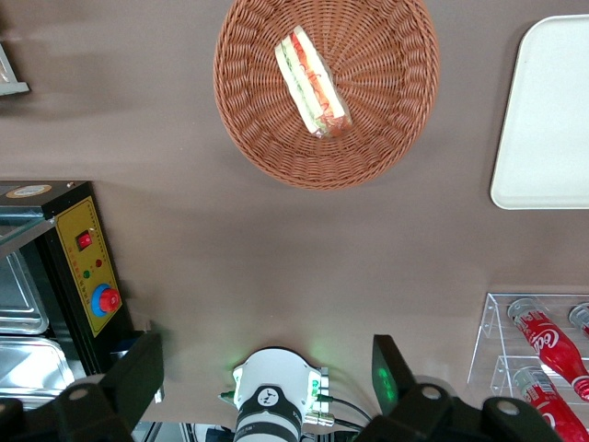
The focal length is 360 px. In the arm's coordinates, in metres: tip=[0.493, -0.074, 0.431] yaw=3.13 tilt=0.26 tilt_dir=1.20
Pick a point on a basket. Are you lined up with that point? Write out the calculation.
Basket: pixel (275, 156)
Going straight down, the gripper lands at: (313, 150)
Offset right in the image: about -0.056 m
Offset up in the image: about -0.006 m
Image right, in the arm's axes = (cos(yaw), sin(yaw)) = (cos(3.13), sin(3.13)) = (-1.000, 0.012)
Image up, in the arm's axes = (-sin(yaw), cos(yaw)) = (-0.012, -1.000)
Move = offset right * image right + offset up * image up = -0.056 * (-1.000, 0.012) + (-0.006) * (-0.012, -1.000) = (0.056, 0.005) m
New position = tip + move = (0.493, -0.074) + (0.056, 0.005) = (0.549, -0.069) m
Distance to move = sqrt(0.056^2 + 0.005^2) = 0.056 m
Lined up (within 0.02 m)? 0.056 >= 0.02, so no
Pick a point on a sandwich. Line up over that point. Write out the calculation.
Sandwich: pixel (311, 80)
Going straight down, the gripper lands at: (313, 150)
Offset right in the image: about 0.001 m
Offset up in the image: about 0.102 m
Image right, in the arm's axes = (cos(yaw), sin(yaw)) = (cos(3.13), sin(3.13)) = (-1.000, 0.012)
Image up, in the arm's axes = (-sin(yaw), cos(yaw)) = (-0.012, -1.000)
Move = offset right * image right + offset up * image up = 0.001 * (-1.000, 0.012) + 0.102 * (-0.012, -1.000) = (-0.002, -0.102) m
New position = tip + move = (0.493, -0.074) + (-0.002, -0.102) = (0.491, -0.176) m
Distance to move = sqrt((-0.002)^2 + (-0.102)^2) = 0.102 m
Already lined up (within 0.02 m)? 0.102 >= 0.02, so no
